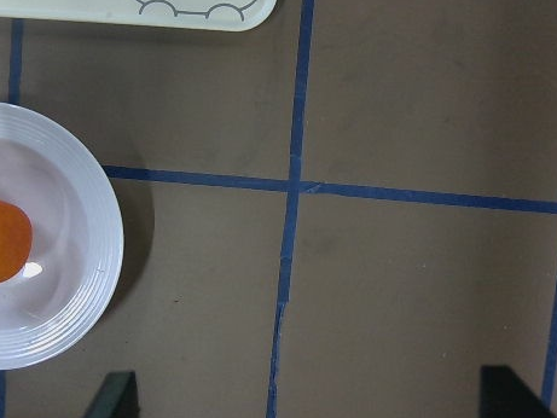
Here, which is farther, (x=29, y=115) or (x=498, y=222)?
(x=498, y=222)

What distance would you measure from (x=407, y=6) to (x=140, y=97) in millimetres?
237

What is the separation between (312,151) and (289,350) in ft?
0.580

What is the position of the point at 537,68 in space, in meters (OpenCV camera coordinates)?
(0.217, -0.118, 0.471)

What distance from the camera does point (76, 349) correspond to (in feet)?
1.653

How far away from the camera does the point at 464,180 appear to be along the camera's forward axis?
483 millimetres

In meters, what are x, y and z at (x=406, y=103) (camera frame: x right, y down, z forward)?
(0.108, -0.090, 0.474)

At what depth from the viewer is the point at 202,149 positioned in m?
0.479

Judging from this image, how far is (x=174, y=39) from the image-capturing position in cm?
46.6

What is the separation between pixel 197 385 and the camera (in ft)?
1.665

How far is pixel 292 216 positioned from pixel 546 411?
36.7 cm

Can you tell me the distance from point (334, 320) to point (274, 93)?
0.204 metres

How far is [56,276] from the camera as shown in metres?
0.484

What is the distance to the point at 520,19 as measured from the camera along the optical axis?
0.465 m

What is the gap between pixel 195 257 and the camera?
492mm

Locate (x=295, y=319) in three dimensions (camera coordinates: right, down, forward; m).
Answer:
(0.015, 0.097, 0.499)

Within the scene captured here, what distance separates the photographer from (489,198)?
0.486m

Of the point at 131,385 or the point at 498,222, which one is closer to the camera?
the point at 131,385

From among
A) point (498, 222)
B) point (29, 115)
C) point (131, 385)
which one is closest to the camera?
point (131, 385)

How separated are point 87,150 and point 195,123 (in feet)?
0.299

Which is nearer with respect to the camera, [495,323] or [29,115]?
[29,115]

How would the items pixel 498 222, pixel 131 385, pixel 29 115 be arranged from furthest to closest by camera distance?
pixel 498 222, pixel 29 115, pixel 131 385

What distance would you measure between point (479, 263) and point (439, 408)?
0.134 m
